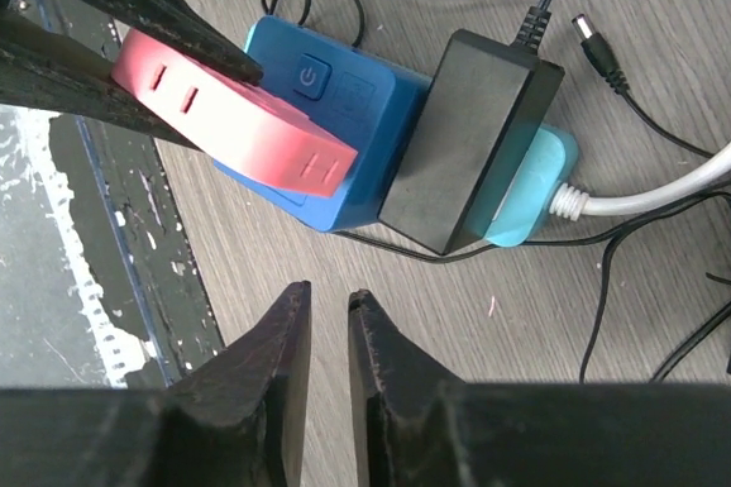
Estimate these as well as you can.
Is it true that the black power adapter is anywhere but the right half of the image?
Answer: No.
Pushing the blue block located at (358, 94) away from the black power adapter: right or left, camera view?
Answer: Left.
